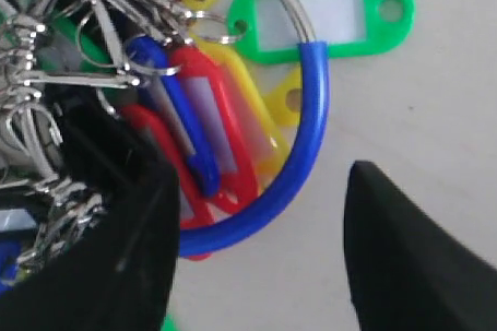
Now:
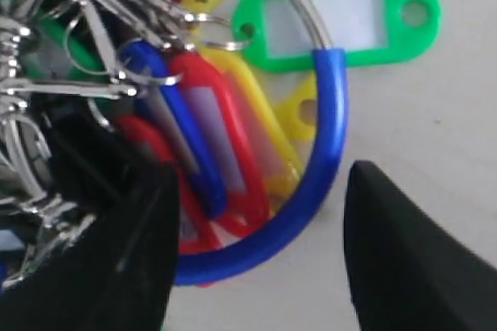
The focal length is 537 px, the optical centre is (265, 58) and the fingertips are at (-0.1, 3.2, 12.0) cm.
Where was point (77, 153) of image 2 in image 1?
[85, 138]
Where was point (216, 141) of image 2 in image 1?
[210, 126]
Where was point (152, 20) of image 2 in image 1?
[155, 17]
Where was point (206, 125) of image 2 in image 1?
[202, 111]
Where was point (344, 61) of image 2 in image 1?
[326, 54]
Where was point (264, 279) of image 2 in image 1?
[254, 253]
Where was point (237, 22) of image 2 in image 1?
[232, 18]
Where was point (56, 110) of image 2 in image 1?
[67, 100]
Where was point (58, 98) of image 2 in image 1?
[69, 89]
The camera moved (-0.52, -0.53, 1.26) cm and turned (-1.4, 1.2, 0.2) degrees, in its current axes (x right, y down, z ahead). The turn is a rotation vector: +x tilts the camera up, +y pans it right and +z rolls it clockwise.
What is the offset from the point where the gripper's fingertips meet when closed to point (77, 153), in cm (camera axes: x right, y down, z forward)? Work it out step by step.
Same point in image 1: (85, 138)
Lens distortion: small
Without the rotation = (85, 138) rotated by (1.4, -1.2, -0.2) degrees = (73, 126)
Disparity in y = 126 - 153 = -27 px
Pixels from centre = 126 - 58 = 68 px
Depth = (focal length * move down - pixels from centre * move ahead) / disparity = (537 * (-0.53) - 68 * 1.26) / (-27) = (-284.61 - 85.68) / (-27) = -370.29 / (-27) = 13.7 cm
Right of the camera = (x - centre x) * depth / focal length = (77 - 265) * 13.7 / 537 = -4.8 cm
Down from the camera = (y - centre y) * depth / focal length = (153 - 58) * 13.7 / 537 = 2.4 cm
From the fingertips = (right, down, depth) - fingertips = (-4.8, 2.4, 13.7) - (-0.1, 3.2, 12.0) = (-4.7, -0.8, 1.7) cm
Between the fingers? no
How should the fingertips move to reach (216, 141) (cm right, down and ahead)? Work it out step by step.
Same point in image 1: (210, 126)
Lens distortion: small
Without the rotation = (210, 126) rotated by (1.4, -1.2, -0.2) degrees = (199, 113)
Disparity in y = 113 - 141 = -28 px
Pixels from centre = 113 - 58 = 55 px
Depth = (focal length * move down - pixels from centre * move ahead) / disparity = (537 * (-0.53) - 55 * 1.26) / (-28) = (-284.61 - 69.3) / (-28) = -353.91 / (-28) = 12.6 cm
Right of the camera = (x - centre x) * depth / focal length = (216 - 265) * 12.6 / 537 = -1.1 cm
Down from the camera = (y - centre y) * depth / focal length = (141 - 58) * 12.6 / 537 = 1.9 cm
From the fingertips = (right, down, depth) - fingertips = (-1.1, 1.9, 12.6) - (-0.1, 3.2, 12.0) = (-1.0, -1.3, 0.6) cm
Between the fingers? maybe
